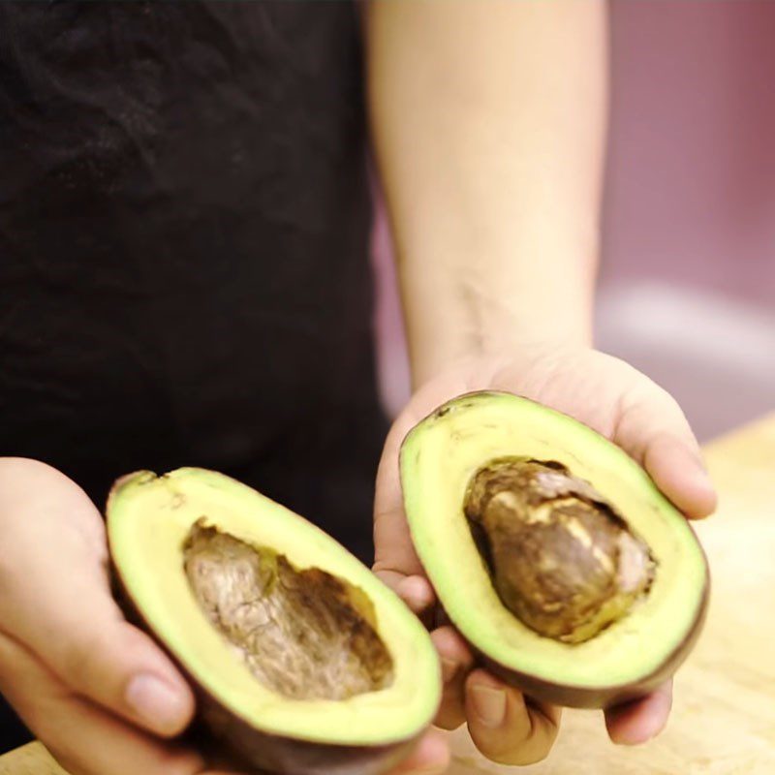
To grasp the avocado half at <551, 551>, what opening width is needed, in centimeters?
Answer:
about 7.5 cm
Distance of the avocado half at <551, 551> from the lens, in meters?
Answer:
about 0.552 m
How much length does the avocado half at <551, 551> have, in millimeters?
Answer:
about 108 mm
